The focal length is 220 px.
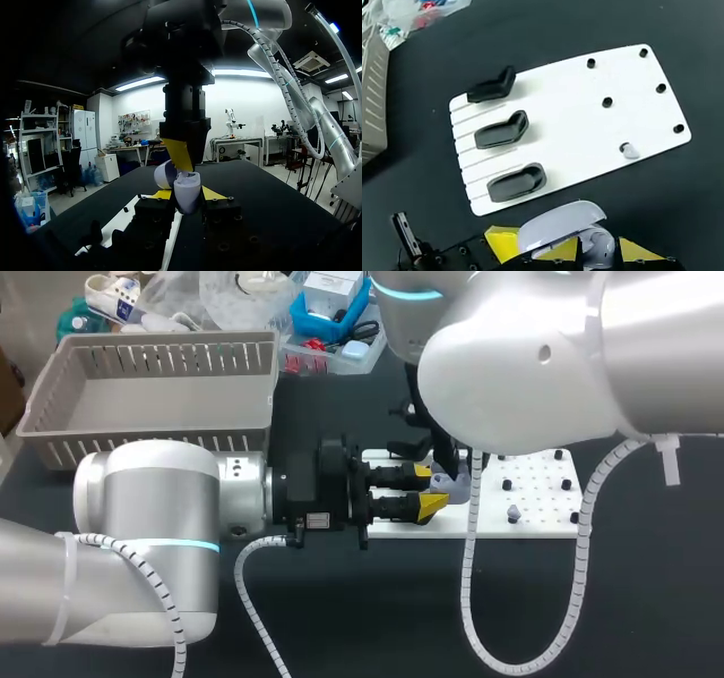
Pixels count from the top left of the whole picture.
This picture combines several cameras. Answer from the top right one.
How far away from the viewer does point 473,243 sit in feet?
0.370

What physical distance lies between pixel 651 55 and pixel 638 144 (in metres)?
0.141

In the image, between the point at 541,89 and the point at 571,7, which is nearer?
the point at 541,89

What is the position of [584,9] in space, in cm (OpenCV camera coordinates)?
(5.6, -21.4, 32.5)

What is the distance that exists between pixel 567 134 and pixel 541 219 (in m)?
0.171

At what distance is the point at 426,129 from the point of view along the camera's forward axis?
298 millimetres

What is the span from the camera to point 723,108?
0.260m

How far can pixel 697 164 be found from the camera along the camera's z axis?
24.6cm

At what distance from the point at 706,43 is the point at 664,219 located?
315 millimetres

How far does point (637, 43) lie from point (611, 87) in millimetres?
100

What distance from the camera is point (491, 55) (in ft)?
1.037

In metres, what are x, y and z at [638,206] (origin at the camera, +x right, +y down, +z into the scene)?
(0.114, 0.087, 0.243)

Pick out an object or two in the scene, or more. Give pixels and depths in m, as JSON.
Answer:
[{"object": "drilled white fixture plate", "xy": [576, 117], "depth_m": 0.270}]

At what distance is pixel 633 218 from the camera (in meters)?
0.240

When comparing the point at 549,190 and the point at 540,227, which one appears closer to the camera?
the point at 540,227

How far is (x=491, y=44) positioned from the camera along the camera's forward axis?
322mm

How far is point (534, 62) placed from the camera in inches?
11.98

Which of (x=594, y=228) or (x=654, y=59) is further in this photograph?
(x=654, y=59)
